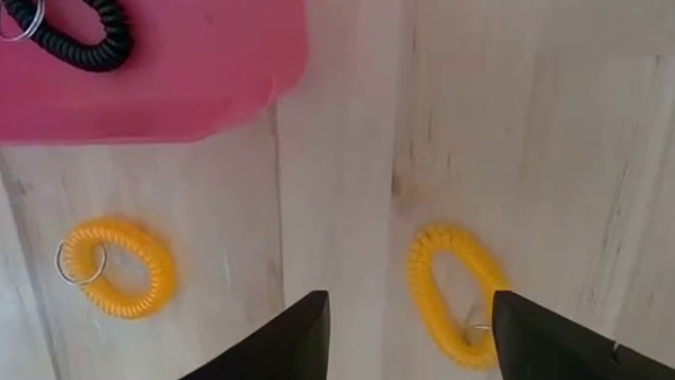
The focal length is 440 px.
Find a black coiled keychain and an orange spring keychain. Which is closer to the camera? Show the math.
Black coiled keychain: at (101, 56), depth ≈ 16.9 cm
Orange spring keychain: at (104, 231), depth ≈ 20.0 cm
Depths: 16.9 < 20.0
Closer: black coiled keychain
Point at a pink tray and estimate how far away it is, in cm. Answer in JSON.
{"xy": [213, 66], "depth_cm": 17.3}
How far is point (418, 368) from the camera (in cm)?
20.1
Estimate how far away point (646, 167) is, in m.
0.154
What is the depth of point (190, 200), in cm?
19.1
